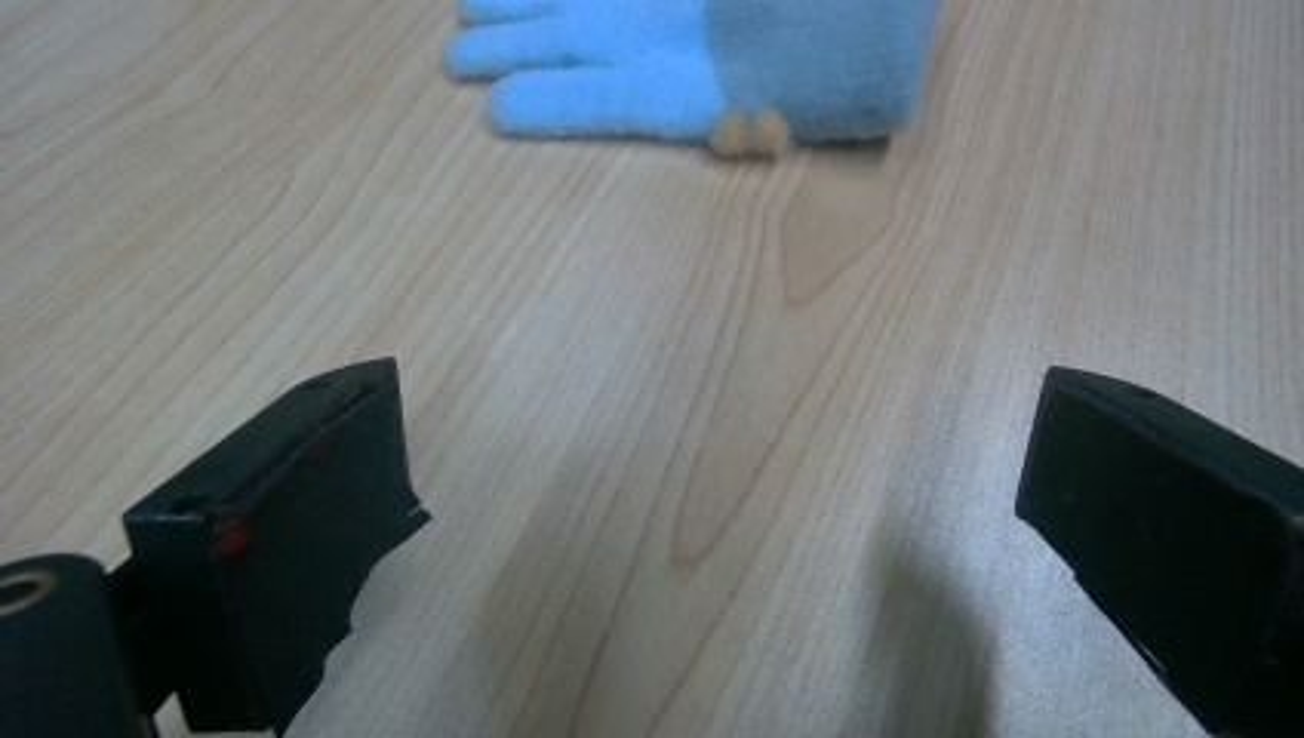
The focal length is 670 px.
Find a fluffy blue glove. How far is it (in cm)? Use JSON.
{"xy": [730, 72], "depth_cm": 16.1}
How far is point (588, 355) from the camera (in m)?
0.136
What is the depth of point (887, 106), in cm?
14.8
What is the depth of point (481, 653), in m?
0.107
